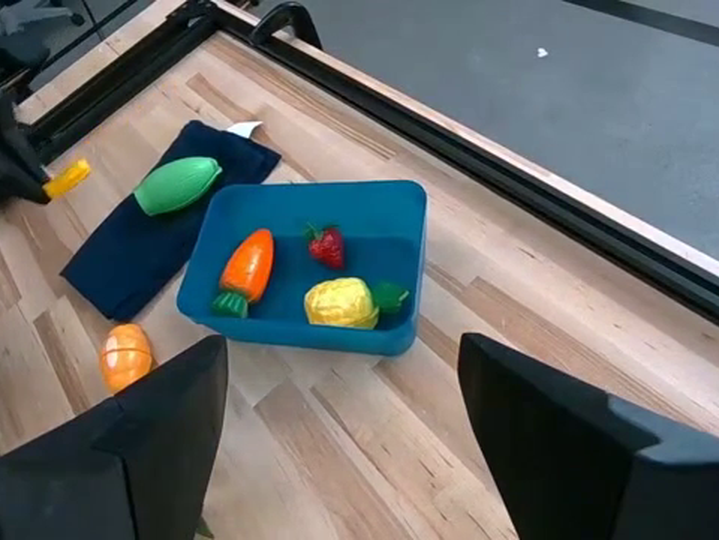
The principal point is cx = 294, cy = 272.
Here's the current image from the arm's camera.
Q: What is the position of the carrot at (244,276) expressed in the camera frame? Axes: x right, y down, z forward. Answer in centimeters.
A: (-4.9, 0.5, 41.4)
